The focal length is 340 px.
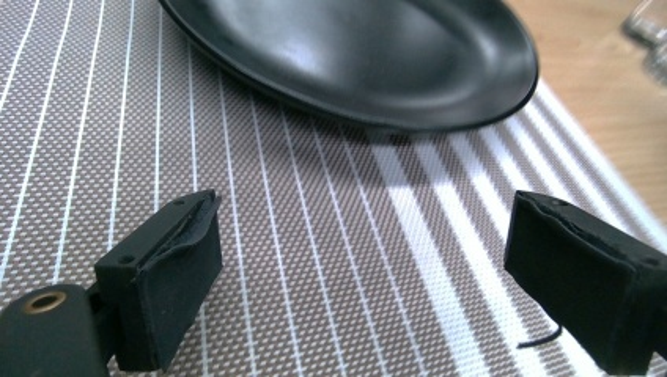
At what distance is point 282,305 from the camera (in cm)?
10.8

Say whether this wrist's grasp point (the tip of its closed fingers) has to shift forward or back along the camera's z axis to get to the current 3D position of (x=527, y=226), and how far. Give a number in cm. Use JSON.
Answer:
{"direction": "back", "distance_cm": 3.7}

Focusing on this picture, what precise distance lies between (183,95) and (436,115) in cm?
11.3

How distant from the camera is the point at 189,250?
0.073 m

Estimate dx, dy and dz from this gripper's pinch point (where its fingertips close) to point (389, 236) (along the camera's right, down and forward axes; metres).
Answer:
(0.012, 0.011, 0.020)

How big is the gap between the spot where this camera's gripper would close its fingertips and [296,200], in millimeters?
30

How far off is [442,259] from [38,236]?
0.446 ft

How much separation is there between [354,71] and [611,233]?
14.0 centimetres

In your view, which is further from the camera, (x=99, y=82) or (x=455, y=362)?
(x=99, y=82)

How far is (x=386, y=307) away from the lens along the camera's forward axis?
0.117m

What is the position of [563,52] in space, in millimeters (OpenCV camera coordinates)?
(187, -110, 274)

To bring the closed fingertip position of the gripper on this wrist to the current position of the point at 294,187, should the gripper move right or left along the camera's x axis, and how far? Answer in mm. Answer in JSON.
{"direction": "left", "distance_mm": 25}

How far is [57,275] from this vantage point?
9.8 cm

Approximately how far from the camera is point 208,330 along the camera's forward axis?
99 mm

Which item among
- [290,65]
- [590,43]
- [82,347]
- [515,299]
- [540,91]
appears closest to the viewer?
[82,347]

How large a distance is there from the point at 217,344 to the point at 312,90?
0.360 feet

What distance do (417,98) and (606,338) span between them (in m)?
0.136

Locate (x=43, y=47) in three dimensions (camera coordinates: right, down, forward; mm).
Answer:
(-122, -59, 143)

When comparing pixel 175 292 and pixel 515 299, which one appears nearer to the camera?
pixel 175 292

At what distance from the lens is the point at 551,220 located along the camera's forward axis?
0.229 ft

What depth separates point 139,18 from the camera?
0.552 ft

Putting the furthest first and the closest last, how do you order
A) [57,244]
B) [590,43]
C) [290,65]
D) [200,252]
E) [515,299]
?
[590,43]
[290,65]
[515,299]
[57,244]
[200,252]

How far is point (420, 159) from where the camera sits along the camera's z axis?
16.2 centimetres

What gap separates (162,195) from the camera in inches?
4.69

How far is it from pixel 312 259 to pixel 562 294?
75 mm

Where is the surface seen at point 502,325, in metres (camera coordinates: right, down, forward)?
(0.062, 0.050, 0.124)

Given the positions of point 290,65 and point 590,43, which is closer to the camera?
point 290,65
